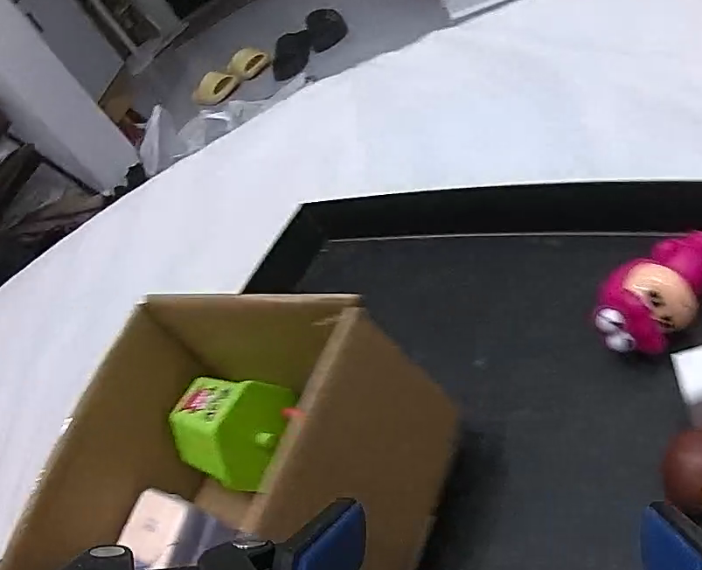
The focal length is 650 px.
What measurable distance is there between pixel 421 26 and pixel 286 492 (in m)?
1.707

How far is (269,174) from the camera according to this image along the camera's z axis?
56.3cm

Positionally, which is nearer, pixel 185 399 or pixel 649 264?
pixel 649 264

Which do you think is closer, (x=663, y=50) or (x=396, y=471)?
(x=396, y=471)

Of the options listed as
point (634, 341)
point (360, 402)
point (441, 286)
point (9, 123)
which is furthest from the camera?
point (9, 123)

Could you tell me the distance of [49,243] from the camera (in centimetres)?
173.8

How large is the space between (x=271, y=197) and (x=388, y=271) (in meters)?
0.174

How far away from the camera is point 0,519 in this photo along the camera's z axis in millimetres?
497

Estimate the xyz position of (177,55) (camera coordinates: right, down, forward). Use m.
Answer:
(-0.852, -1.074, 2.881)

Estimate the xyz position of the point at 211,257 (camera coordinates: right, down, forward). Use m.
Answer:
(-0.115, -0.024, 0.527)

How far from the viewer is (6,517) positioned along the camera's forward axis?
49.0 centimetres

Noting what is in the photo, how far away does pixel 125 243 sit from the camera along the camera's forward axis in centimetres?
65.3

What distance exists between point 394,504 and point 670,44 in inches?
14.12

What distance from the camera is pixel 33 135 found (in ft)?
5.825

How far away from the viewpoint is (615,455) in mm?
245

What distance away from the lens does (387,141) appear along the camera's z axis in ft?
1.631

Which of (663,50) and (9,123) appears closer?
(663,50)

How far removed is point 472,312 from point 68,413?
0.371 metres

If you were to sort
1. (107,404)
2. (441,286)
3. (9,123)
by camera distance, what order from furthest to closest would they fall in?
(9,123) → (441,286) → (107,404)

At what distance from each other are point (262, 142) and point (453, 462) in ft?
1.353

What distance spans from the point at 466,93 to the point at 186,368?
29.1 centimetres

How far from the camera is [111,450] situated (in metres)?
0.312

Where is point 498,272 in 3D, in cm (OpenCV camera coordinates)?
(8.0, -0.7, 34.9)
